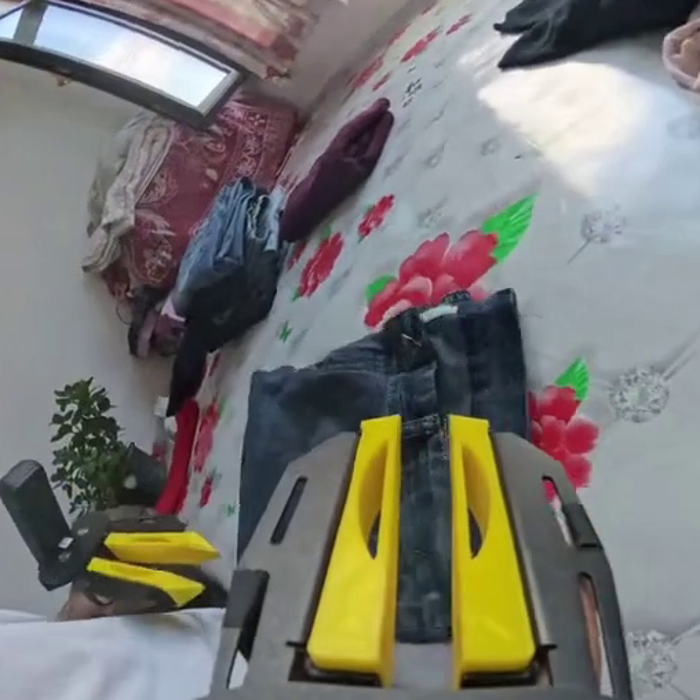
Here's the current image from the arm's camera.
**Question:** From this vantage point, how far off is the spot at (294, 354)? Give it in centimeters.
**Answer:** 61.8 centimeters from the camera.

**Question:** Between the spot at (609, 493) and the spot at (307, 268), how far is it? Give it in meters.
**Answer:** ~0.656 meters

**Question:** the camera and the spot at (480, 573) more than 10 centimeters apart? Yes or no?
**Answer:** No

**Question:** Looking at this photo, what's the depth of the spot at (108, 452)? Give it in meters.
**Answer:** The camera is 1.084 meters from the spot at (108, 452).

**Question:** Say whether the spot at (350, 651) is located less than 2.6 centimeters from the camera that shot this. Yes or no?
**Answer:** No

